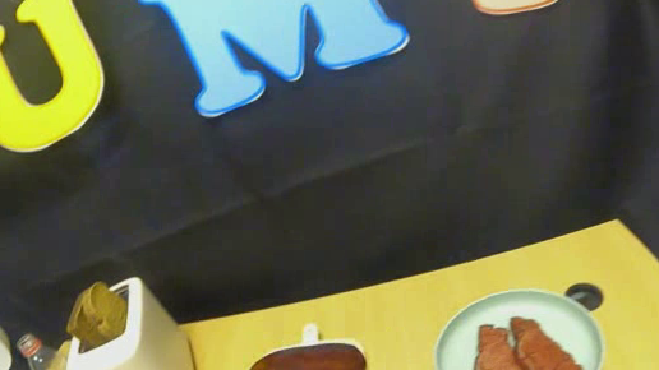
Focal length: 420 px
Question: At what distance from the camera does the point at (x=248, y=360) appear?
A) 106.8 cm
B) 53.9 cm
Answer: B

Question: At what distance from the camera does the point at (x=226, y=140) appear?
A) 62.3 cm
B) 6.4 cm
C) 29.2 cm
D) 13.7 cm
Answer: A

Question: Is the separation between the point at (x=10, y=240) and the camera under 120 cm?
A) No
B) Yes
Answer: B

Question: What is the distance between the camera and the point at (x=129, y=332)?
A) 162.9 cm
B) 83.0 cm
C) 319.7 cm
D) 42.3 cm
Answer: D

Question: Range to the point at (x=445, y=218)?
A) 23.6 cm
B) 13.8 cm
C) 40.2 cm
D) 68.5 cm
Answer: D

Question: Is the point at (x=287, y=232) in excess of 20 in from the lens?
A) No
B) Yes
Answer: B

